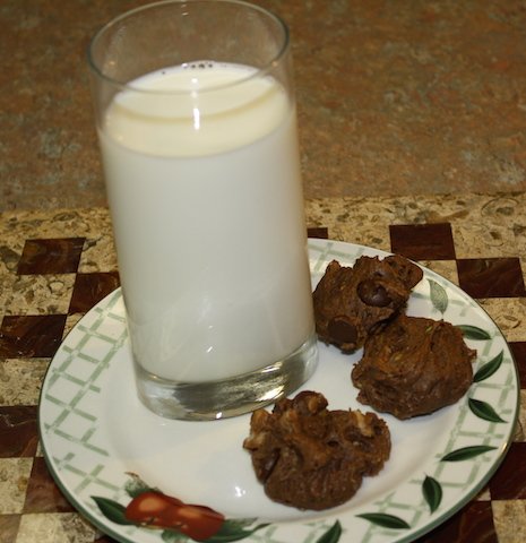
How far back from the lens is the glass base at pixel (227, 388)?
Roughly 58.0 centimeters
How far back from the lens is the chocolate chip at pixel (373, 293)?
Roughly 58.8 centimeters
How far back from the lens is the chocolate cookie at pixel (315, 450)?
Roughly 53.5 centimeters
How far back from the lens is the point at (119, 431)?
Roughly 58.0 centimeters
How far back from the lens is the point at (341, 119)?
Roughly 87.0 centimeters
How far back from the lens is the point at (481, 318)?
Roughly 60.6 centimeters
